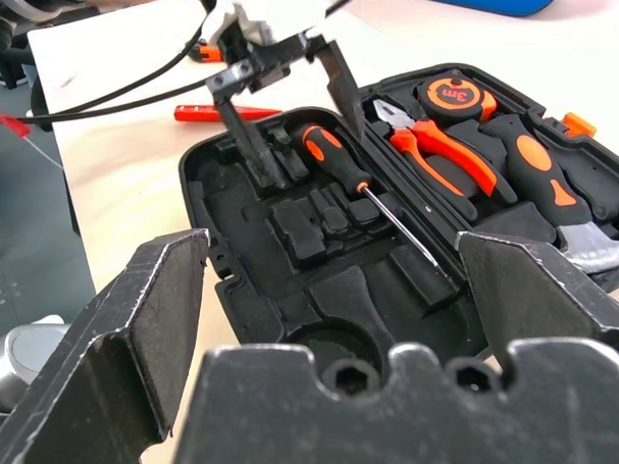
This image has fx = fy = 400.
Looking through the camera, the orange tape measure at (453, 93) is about 34 cm away.
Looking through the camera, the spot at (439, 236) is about 25 cm away.
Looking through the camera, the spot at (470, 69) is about 36 cm away.
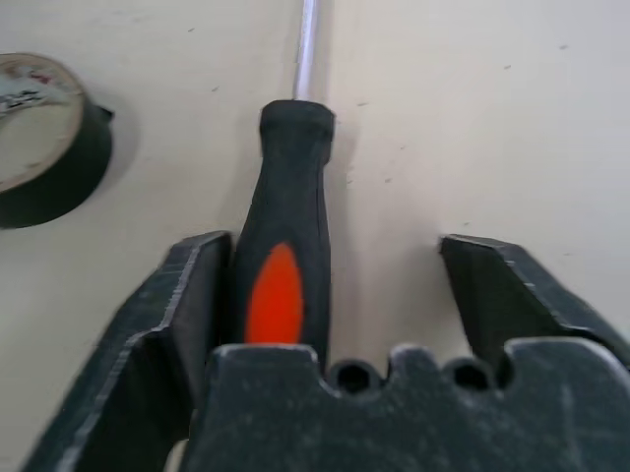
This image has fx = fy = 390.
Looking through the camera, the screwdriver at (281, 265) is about 9 cm away.
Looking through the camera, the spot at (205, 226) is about 11 cm away.
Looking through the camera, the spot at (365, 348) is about 10 cm away.
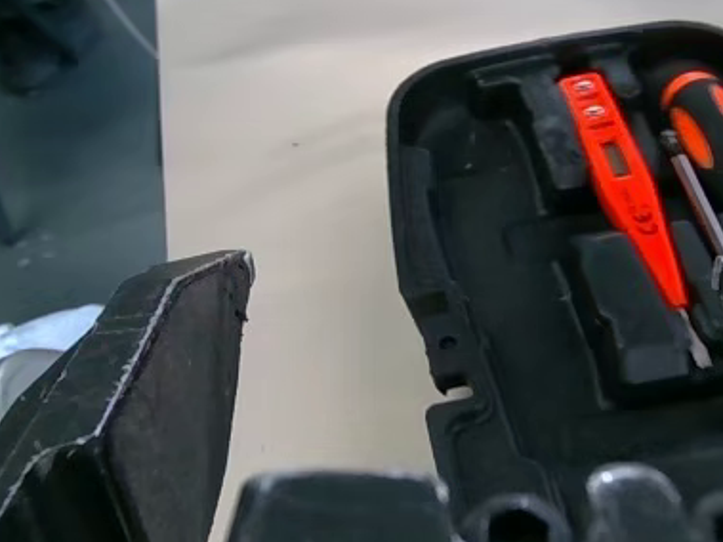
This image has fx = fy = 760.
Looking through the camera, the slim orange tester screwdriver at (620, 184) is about 23 cm away.
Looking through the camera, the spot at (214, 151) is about 30 cm away.
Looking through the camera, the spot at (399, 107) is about 26 cm away.
